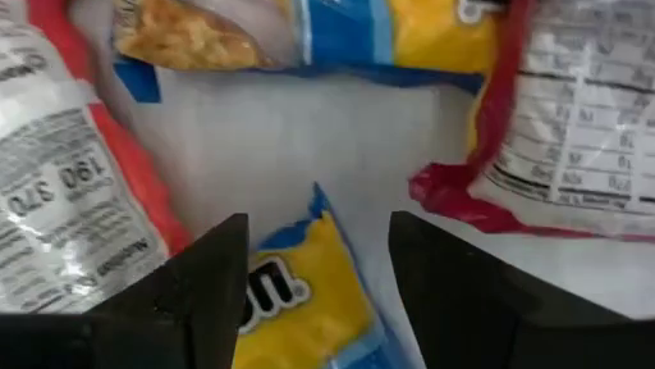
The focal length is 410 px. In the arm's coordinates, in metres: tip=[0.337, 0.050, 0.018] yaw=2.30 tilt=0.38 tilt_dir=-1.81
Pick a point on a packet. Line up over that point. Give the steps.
Packet: pixel (315, 340)
Going straight down, the gripper lands at: (317, 227)
Gap right in the picture ≈ 0.001 m
Gap up in the picture ≈ -0.028 m
Picture right, in the arm's axes = (cos(yaw), sin(yaw)) = (cos(2.30), sin(2.30)) = (-0.666, 0.746)
Picture up, in the arm's axes = (-sin(yaw), cos(yaw)) = (-0.746, -0.666)
Move = gap right × picture right + gap up × picture up = 0.001 × (-0.666, 0.746) + (-0.028) × (-0.746, -0.666) = (0.020, 0.019) m
Goal = tip + move = (0.337, 0.050) + (0.020, 0.019) = (0.357, 0.069) m
Length of the move = √(0.020² + 0.019²) = 0.028 m
Lined up before moving (within 0.02 m)? 0.028 ≥ 0.02, so no
